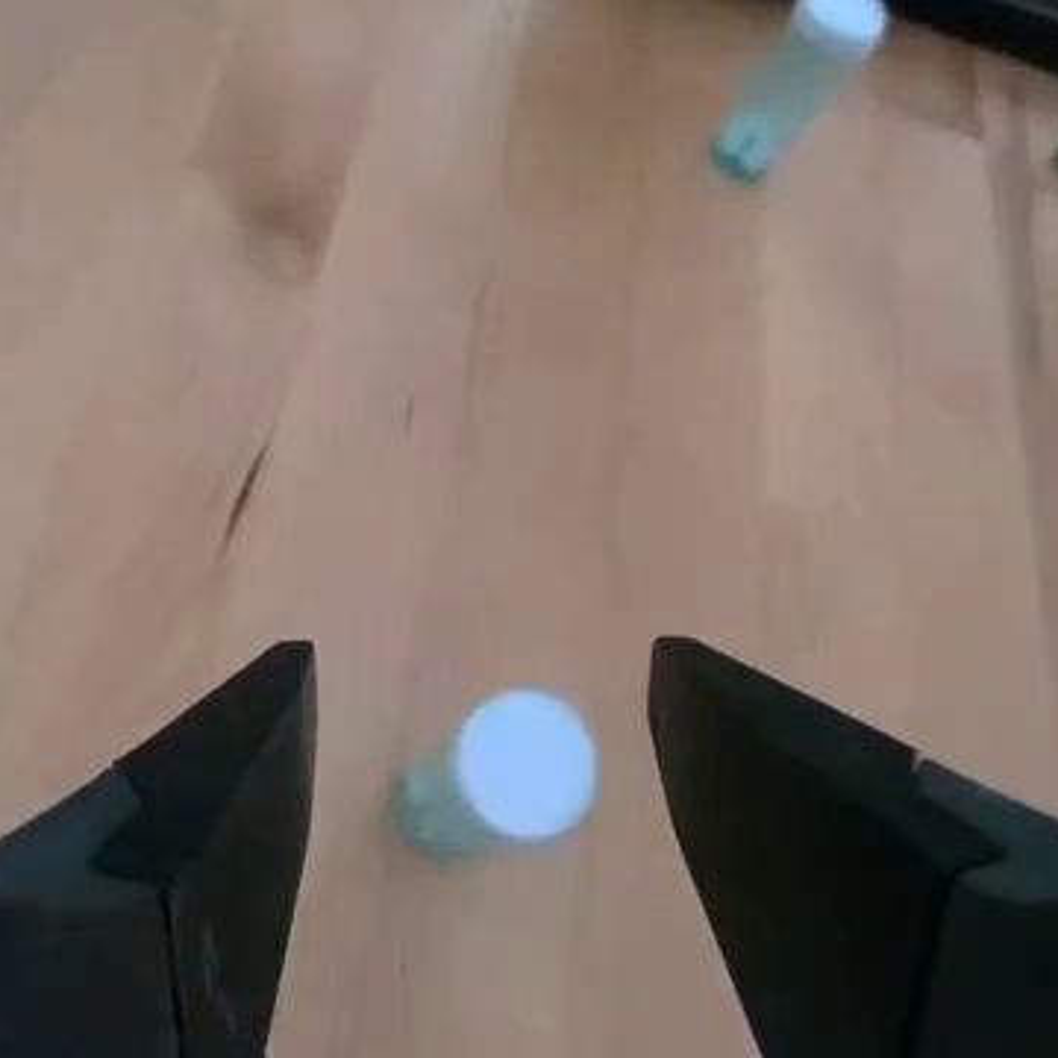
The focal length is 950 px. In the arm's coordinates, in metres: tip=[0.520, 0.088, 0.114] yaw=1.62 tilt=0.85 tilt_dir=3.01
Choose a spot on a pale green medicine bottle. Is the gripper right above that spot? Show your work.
Pale green medicine bottle: at (498, 771)
Going straight down, the gripper lands at: (349, 843)
Gap right in the picture ≈ 0.018 m
Gap up in the picture ≈ 0.004 m
Picture right, in the arm's axes = (cos(yaw), sin(yaw)) = (cos(1.62), sin(1.62)) = (-0.049, 0.999)
Picture up, in the arm's axes = (-sin(yaw), cos(yaw)) = (-0.999, -0.049)
Move = gap right · picture right + gap up · picture up = 0.018 · (-0.049, 0.999) + 0.004 · (-0.999, -0.049) = (-0.005, 0.018) m
Target = tip + move = (0.520, 0.088) + (-0.005, 0.018) = (0.515, 0.106) m
Distance to move = √((-0.005)² + 0.018²) = 0.019 m
Lined up (within 0.02 m)? 0.019 < 0.02, so yes
